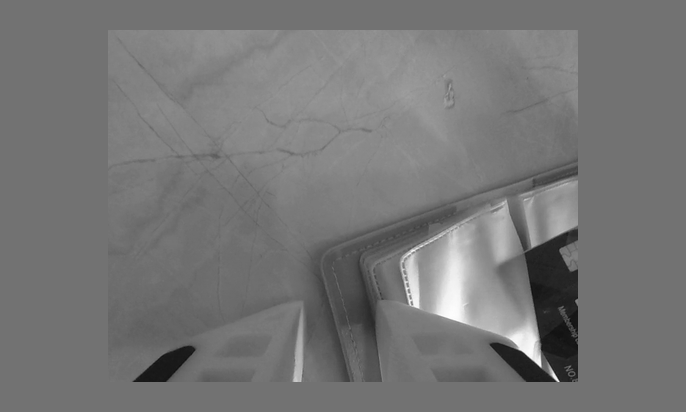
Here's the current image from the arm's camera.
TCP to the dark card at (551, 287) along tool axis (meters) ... 0.02
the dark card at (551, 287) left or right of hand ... right
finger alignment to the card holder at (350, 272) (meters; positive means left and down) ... [+0.00, -0.01]
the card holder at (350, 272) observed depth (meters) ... 0.10
